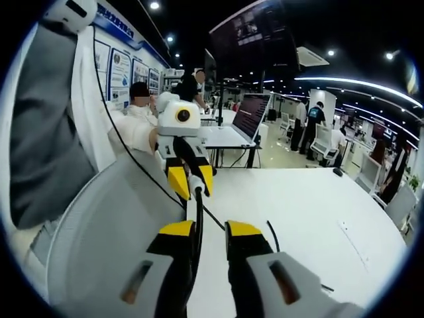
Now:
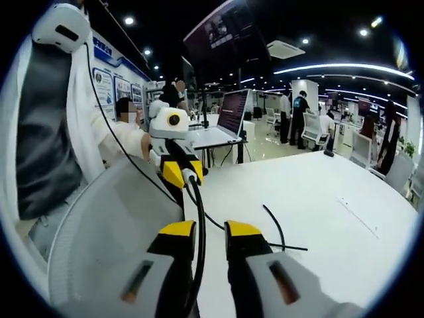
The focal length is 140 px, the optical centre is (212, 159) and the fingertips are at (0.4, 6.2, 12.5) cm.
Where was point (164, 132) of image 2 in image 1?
[172, 129]
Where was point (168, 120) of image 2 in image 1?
[177, 116]
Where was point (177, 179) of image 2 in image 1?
[181, 190]
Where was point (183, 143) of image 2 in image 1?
[194, 141]
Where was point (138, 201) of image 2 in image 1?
[142, 201]
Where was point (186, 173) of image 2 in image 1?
[193, 183]
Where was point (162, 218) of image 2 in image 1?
[163, 219]
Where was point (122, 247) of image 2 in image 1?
[120, 249]
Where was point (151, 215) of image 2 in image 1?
[152, 218]
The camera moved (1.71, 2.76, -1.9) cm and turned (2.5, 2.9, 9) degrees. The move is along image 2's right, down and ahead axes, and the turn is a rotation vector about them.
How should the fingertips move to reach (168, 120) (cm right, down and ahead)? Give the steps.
In image 1: (177, 116)
Lens distortion: too large to triangulate
Depth by eye ≈ 25.4 cm
Right of the camera ≈ -8.4 cm
Down from the camera ≈ -7.6 cm
From the fingertips = (right, down, depth) - fingertips = (-8.4, -7.6, 25.4) - (0.4, 6.2, 12.5) = (-8.8, -13.8, 12.9) cm
Would the fingertips close on that exact spot? no
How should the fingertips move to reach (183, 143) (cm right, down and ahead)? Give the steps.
In image 1: (194, 141)
Lens distortion: small
Without the rotation = (194, 141) rotated by (-2.5, -2.9, -9) degrees = (185, 151)
Parallax in y = 151 - 143 = 8 px, too small to triangulate
Depth by eye ≈ 27.3 cm
Right of the camera = (x - centre x) × depth / focal length = (183 - 212) × 27.3 / 140 = -5.7 cm
Down from the camera = (y - centre y) × depth / focal length = (143 - 159) × 27.3 / 140 = -3.1 cm
From the fingertips = (right, down, depth) - fingertips = (-5.7, -3.1, 27.3) - (0.4, 6.2, 12.5) = (-6.1, -9.3, 14.8) cm
Would the fingertips close on that exact spot? no
